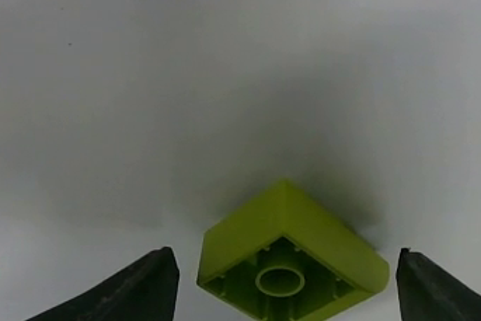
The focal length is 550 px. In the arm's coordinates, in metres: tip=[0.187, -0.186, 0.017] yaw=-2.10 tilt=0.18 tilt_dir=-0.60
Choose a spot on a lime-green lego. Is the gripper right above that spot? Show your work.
Lime-green lego: pixel (290, 260)
Spot straight below the gripper: (284, 258)
Gap right in the image ≈ 0.002 m
Gap up in the image ≈ 0.002 m
Image right, in the arm's axes = (cos(yaw), sin(yaw)) = (cos(-2.10), sin(-2.10)) = (-0.505, -0.863)
Image up, in the arm's axes = (-sin(yaw), cos(yaw)) = (0.863, -0.505)
Move = gap right × image right + gap up × image up = 0.002 × (-0.505, -0.863) + 0.002 × (0.863, -0.505) = (0.001, -0.003) m
Target = tip + move = (0.187, -0.186) + (0.001, -0.003) = (0.188, -0.189) m
Distance to move = √(0.001² + (-0.003)²) = 0.003 m
Lined up (within 0.02 m)? 0.003 < 0.02, so yes
